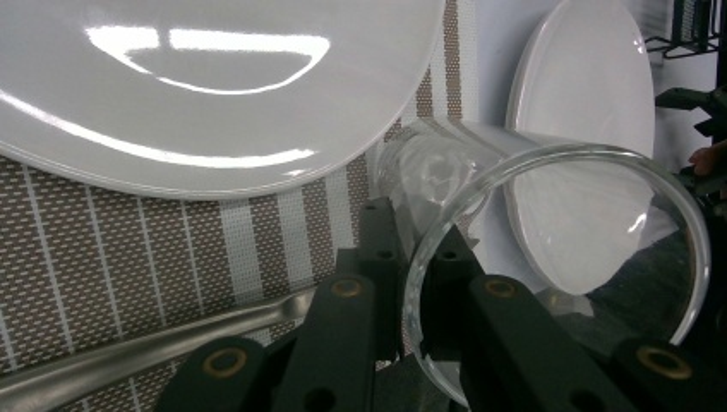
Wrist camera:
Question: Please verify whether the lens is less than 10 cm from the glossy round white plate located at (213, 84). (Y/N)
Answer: N

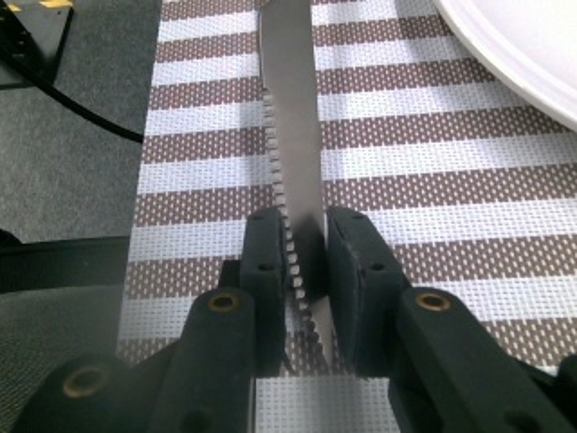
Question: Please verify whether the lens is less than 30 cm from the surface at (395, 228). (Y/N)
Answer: Y

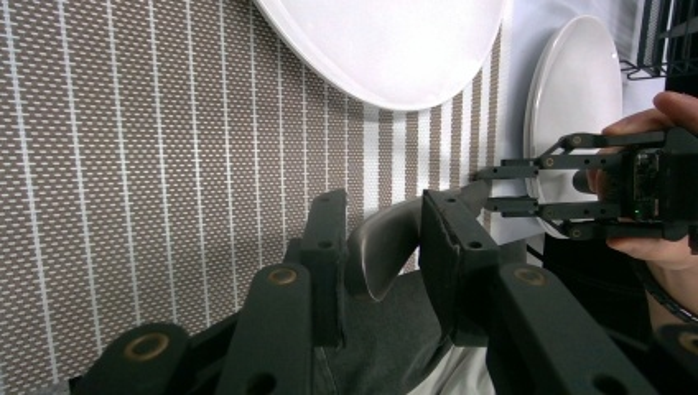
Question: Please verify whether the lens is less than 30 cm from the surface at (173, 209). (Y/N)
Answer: Y

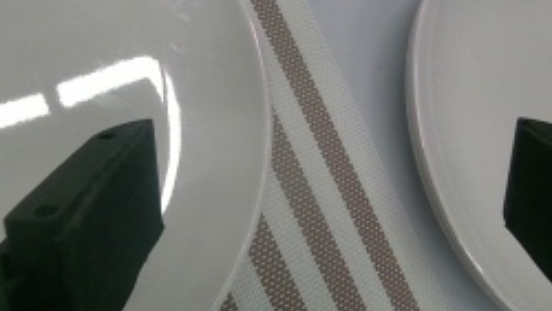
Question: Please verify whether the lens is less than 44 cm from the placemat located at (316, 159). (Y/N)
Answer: Y

